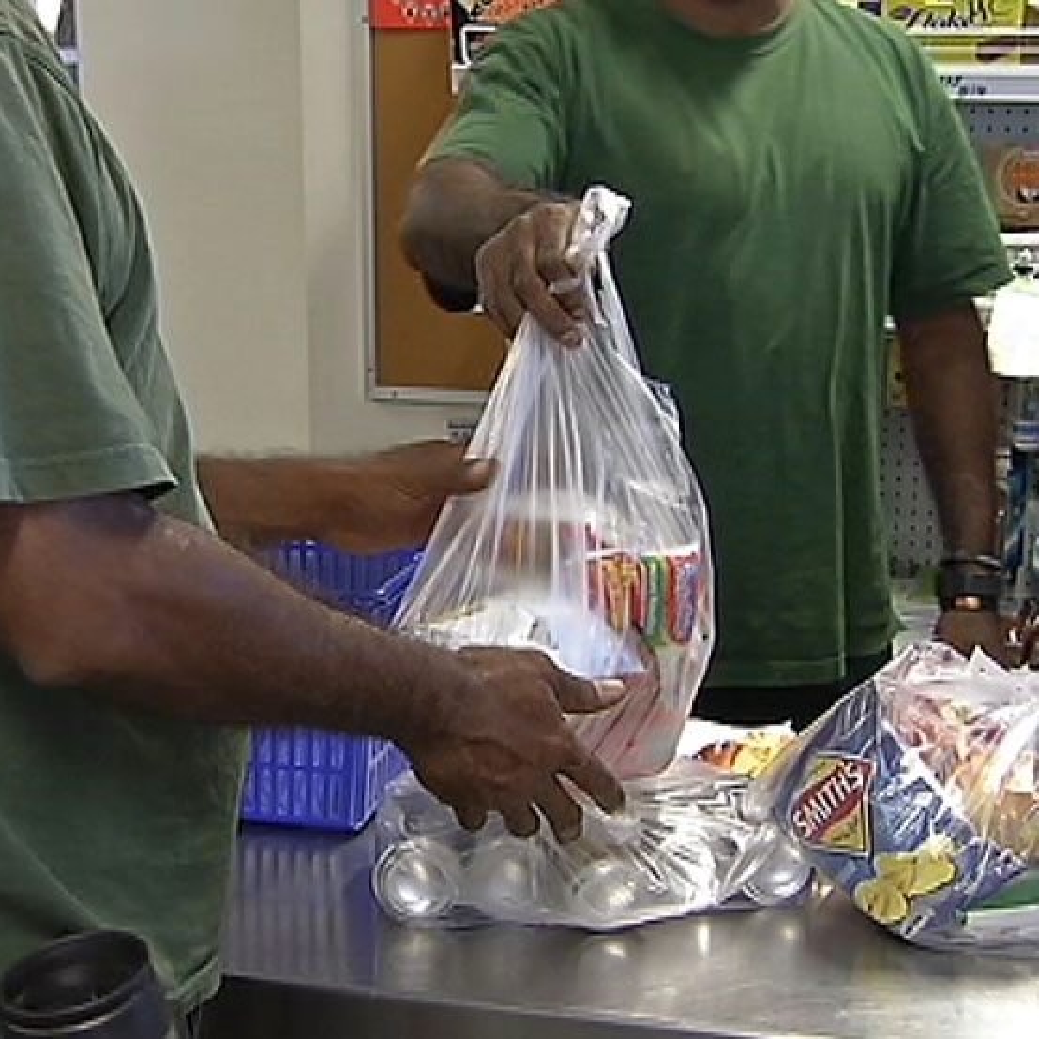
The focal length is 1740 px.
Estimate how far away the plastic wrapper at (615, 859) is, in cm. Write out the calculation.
Edges: (370, 882), (807, 865)
Physical size ~ 31.6 cm
Apparent size = sqrt((807 - 370)**2 + (882 - 865)**2) = 437 px
Depth = focal length * physical size / apparent size = 1740 * 31.6 / 437 = 125.8 cm
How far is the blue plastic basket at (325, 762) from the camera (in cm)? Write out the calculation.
Edges: (340, 550), (315, 830)
Physical size ~ 22.9 cm
Apparent size = sqrt((340 - 315)**2 + (830 - 550)**2) = 281 px
Depth = focal length * physical size / apparent size = 1740 * 22.9 / 281 = 141.8 cm
